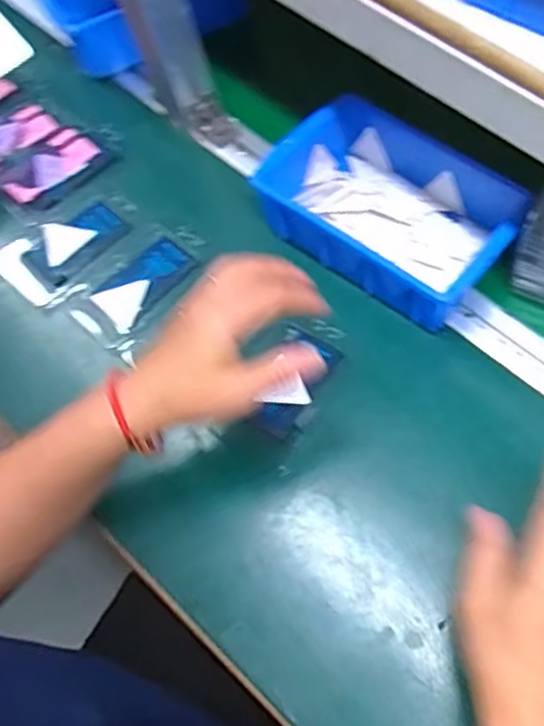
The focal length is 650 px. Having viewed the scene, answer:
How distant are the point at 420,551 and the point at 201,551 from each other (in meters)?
0.157

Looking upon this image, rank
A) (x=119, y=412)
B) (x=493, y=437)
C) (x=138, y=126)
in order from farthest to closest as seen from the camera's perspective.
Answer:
(x=138, y=126) → (x=493, y=437) → (x=119, y=412)

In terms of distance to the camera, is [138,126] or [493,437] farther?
[138,126]

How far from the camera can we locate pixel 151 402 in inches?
16.47

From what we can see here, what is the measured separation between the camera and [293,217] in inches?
21.07

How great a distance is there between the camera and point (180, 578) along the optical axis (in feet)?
1.574

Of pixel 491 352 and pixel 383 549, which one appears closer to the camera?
pixel 383 549

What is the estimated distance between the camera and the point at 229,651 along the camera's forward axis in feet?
1.484

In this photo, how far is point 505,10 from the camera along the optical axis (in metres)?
0.350

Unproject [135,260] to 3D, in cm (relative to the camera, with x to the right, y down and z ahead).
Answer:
(-11.5, -9.0, 60.2)

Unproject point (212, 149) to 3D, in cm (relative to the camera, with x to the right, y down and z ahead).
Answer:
(-5.5, -21.0, 66.1)

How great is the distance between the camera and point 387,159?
1.952 feet

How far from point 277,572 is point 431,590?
0.109 m

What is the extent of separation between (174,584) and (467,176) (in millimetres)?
407

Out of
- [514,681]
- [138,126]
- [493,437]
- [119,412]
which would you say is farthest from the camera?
[138,126]

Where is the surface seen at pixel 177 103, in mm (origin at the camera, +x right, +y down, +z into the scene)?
(-85, -244, 637)

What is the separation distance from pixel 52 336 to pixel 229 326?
23.7 centimetres

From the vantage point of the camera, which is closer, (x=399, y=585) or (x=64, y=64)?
(x=399, y=585)

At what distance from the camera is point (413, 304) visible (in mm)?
506

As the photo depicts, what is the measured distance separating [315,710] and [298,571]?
89 millimetres

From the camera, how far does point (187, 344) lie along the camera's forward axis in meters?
0.417

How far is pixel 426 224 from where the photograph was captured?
1.831 feet

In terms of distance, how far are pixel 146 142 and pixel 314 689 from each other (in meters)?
0.517
